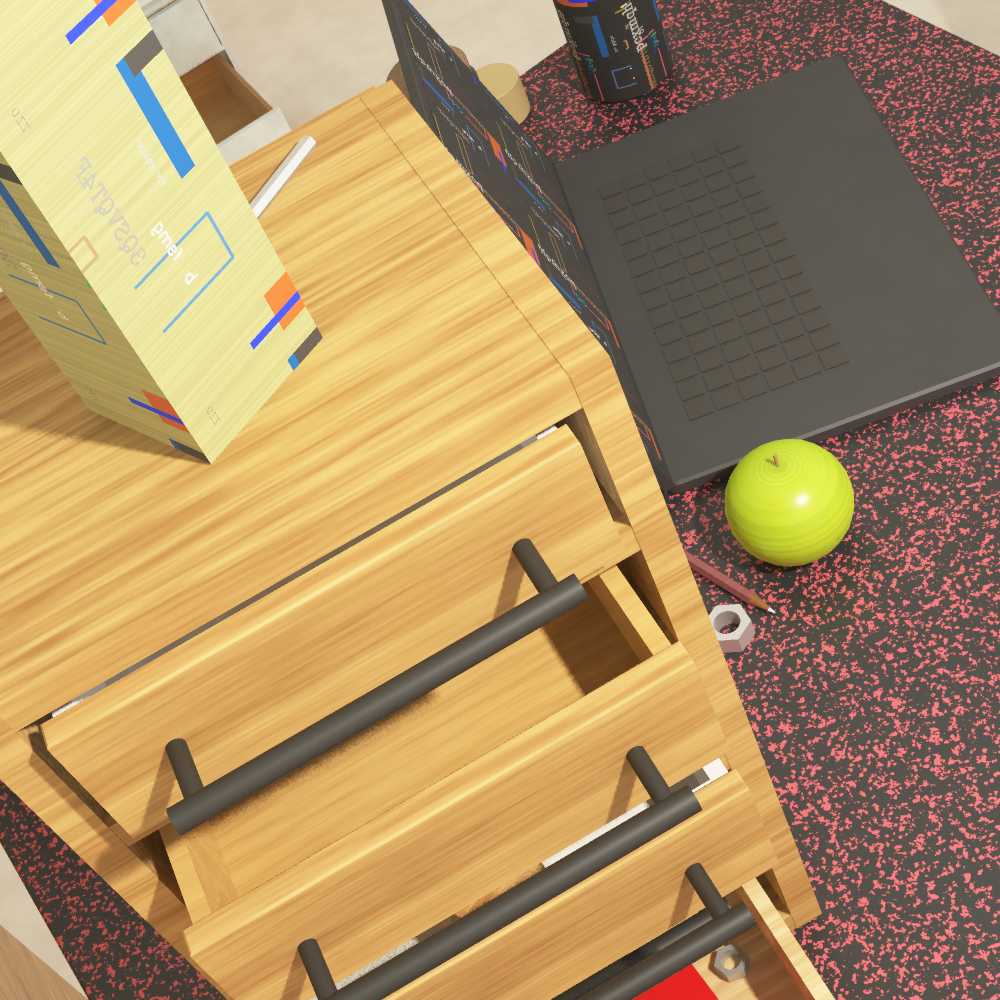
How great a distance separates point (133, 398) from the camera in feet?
2.09

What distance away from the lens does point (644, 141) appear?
136.3 centimetres

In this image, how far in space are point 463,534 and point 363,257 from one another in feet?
0.43

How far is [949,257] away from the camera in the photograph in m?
1.19

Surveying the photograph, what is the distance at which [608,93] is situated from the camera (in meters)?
1.41

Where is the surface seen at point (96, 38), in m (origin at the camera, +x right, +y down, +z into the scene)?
(-0.125, -0.143, 0.544)

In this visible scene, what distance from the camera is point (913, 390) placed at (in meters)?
1.13

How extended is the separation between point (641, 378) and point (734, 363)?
0.07m

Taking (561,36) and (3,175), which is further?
(561,36)

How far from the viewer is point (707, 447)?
1.15 meters

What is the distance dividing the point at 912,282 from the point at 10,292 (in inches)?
28.42

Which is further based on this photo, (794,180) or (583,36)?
(583,36)

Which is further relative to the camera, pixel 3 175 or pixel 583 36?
pixel 583 36

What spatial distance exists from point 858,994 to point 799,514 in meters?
0.28

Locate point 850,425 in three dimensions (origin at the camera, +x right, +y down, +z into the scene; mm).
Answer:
(226, -48, 1132)

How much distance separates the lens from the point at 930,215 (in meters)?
1.22

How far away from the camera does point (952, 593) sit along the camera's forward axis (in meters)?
1.04
